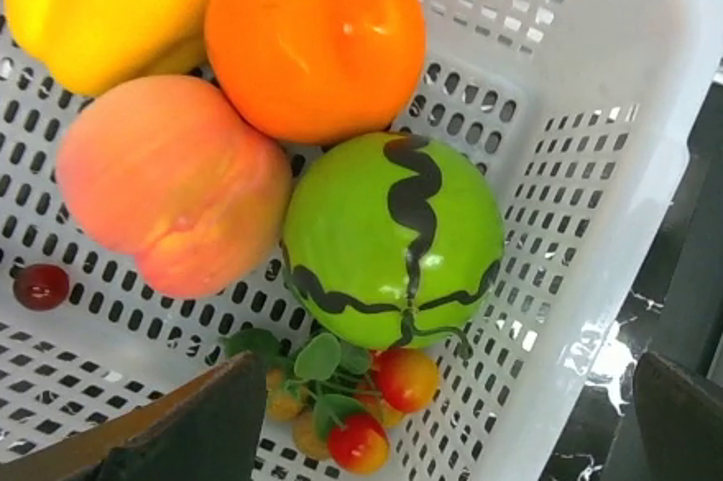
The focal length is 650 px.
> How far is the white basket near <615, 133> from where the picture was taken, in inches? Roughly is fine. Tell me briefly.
In camera coordinates, the white basket near <615, 133> has a depth of 8 inches.
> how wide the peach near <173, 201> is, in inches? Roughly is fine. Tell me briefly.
To grasp the peach near <173, 201>, the gripper must open about 3 inches.
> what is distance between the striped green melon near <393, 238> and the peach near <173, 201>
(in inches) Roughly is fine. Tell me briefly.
The distance from the striped green melon near <393, 238> to the peach near <173, 201> is 3 inches.
